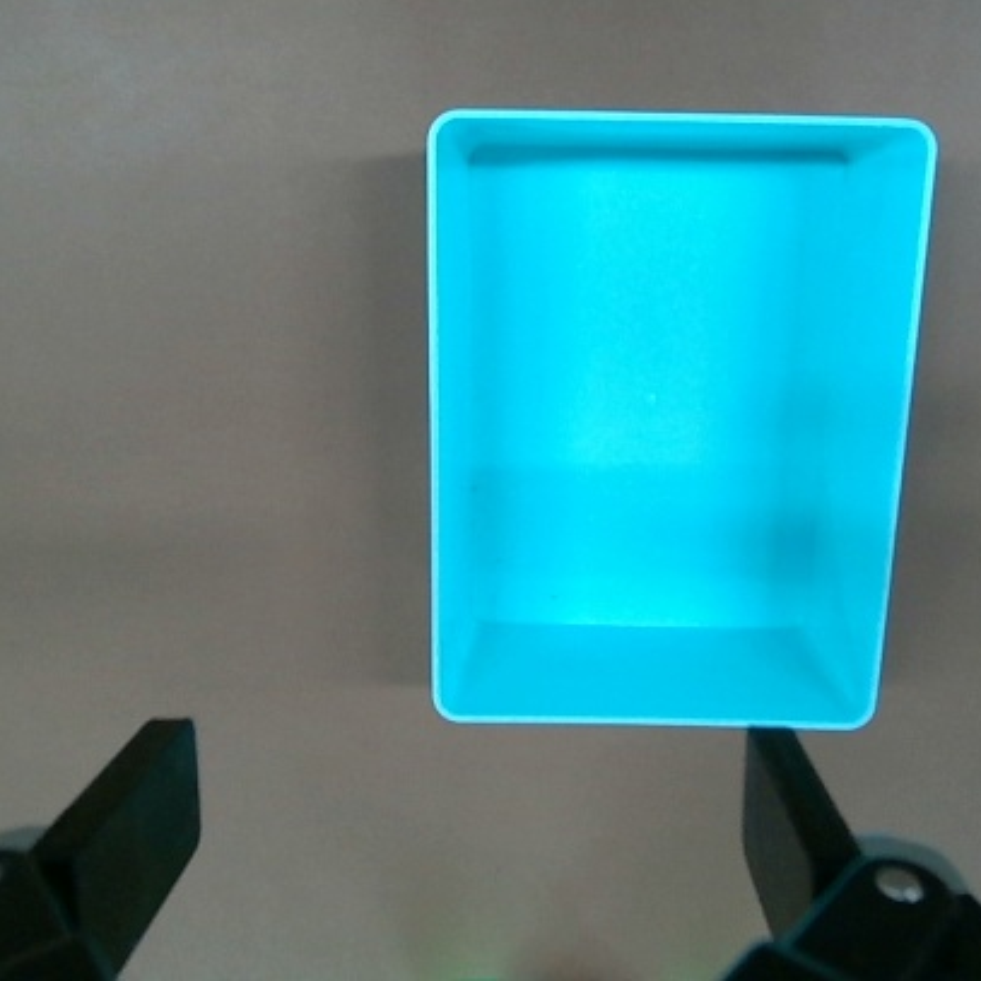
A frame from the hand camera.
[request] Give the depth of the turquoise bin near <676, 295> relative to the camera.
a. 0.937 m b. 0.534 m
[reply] b.
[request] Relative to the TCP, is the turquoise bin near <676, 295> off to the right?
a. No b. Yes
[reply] b.
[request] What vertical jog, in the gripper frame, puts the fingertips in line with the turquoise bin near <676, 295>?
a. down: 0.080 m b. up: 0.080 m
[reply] b.
